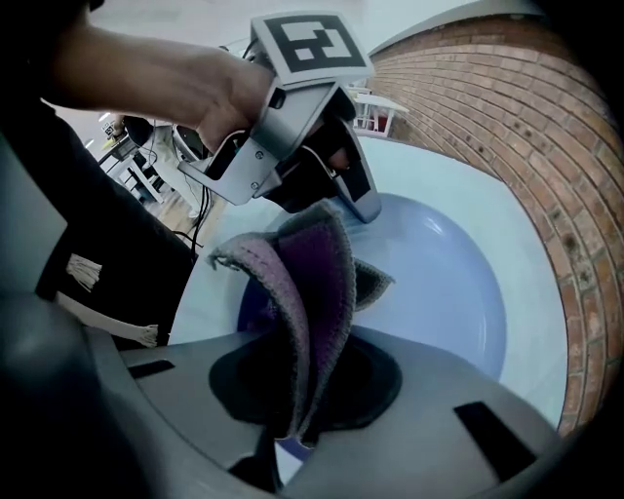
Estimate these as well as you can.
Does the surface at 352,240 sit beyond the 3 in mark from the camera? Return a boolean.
True
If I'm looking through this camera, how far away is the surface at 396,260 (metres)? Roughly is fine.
0.13
